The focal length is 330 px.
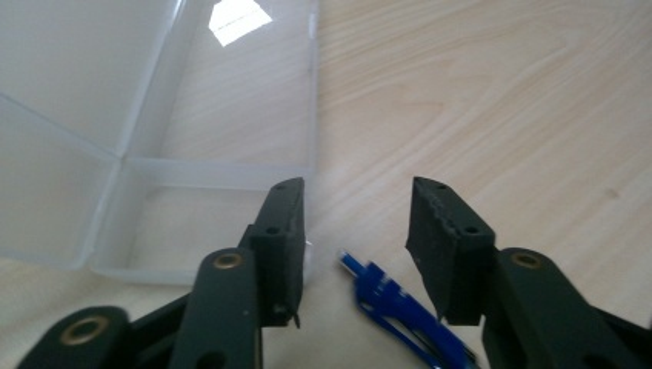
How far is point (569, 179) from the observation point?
165 mm

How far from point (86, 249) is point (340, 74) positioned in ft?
0.47

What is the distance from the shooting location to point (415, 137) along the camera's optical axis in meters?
0.17

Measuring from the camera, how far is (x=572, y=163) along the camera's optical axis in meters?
0.17

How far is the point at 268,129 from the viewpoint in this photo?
0.16 m

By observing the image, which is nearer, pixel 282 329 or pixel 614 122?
pixel 282 329

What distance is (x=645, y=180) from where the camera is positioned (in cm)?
16.9

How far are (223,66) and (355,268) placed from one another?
125 mm

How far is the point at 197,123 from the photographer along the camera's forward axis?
158 mm

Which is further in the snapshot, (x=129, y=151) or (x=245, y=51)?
(x=245, y=51)

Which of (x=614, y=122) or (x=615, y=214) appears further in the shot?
(x=614, y=122)

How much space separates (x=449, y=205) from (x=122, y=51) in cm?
18.2

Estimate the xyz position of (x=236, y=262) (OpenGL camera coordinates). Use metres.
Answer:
(-0.018, -0.016, -0.067)

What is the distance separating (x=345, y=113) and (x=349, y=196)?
0.05m

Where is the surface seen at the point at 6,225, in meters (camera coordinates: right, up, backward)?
(-0.124, -0.016, -0.129)

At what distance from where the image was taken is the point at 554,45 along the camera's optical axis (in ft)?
0.70

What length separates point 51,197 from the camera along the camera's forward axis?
13.5 cm
